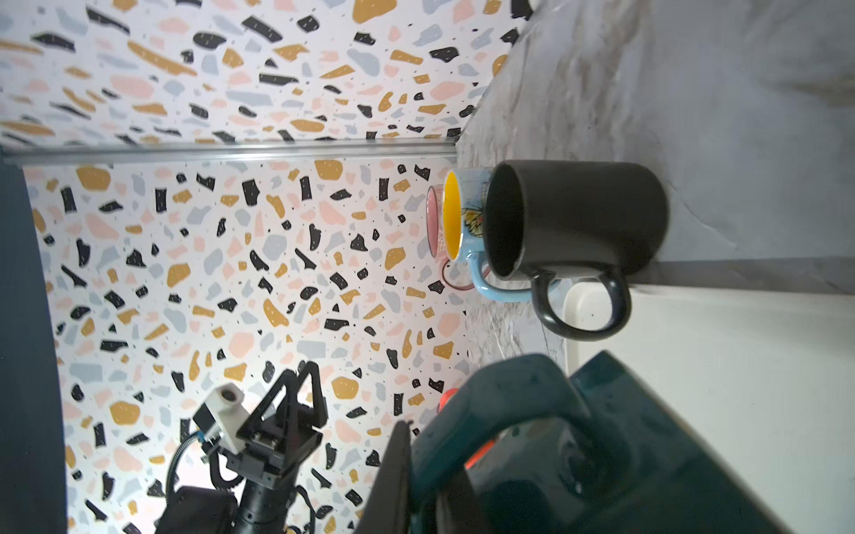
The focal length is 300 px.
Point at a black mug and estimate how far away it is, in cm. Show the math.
Position in the image: (574, 217)
Edges: (572, 338), (576, 162)
Size in the image = √((576 - 572)² + (338 - 162)²) = 176 px
Actual size ≈ 11.1 cm
Depth = focal length × actual size / size in the image = 300 × 11.1 / 176 = 18.9 cm
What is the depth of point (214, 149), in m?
0.67
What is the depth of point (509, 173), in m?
0.23
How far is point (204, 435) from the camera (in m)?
0.36
